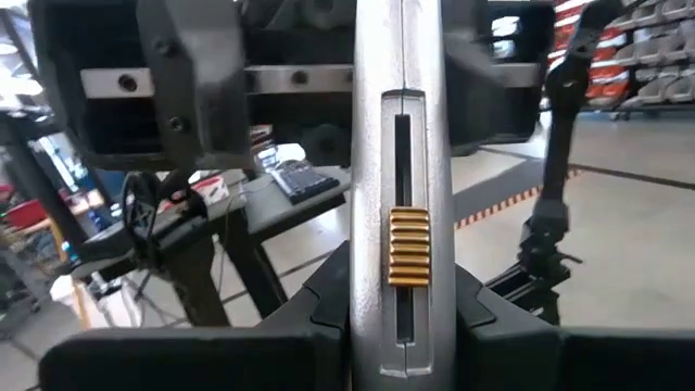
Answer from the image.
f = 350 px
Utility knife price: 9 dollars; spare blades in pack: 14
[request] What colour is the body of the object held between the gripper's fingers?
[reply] It is silver grey.
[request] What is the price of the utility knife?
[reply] 9 dollars
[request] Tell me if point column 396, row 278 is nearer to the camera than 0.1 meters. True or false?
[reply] True
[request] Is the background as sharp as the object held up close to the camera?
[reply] No, the background looks blurrier than the object up close.
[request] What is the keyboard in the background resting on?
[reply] The keyboard is resting on a table.
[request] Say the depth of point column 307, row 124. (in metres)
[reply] Around 0.146 meters.
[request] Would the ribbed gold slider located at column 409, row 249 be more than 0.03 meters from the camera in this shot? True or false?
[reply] True
